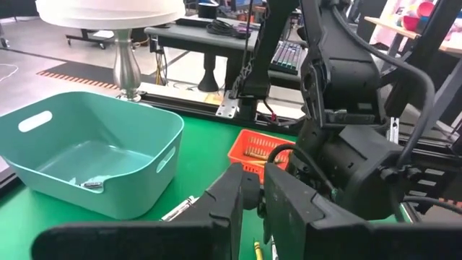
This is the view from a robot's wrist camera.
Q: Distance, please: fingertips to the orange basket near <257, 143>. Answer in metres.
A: 0.442 m
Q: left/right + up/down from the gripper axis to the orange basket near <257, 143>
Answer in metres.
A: 0.045 m to the right, then 0.156 m down
